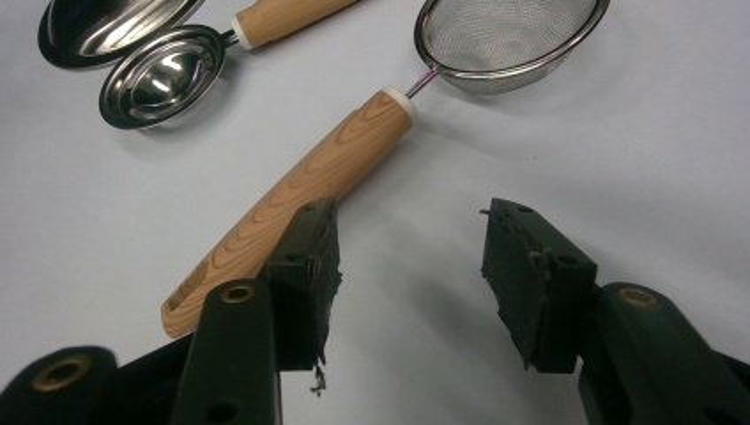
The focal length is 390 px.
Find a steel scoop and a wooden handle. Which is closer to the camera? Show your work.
Steel scoop: pixel (165, 75), depth ≈ 20.8 cm
Wooden handle: pixel (363, 137), depth ≈ 13.8 cm
Depths: 13.8 < 20.8
Answer: wooden handle
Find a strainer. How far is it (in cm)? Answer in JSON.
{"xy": [492, 43], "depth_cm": 17.3}
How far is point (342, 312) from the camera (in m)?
0.14
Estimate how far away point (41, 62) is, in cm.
26.2
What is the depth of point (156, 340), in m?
0.15
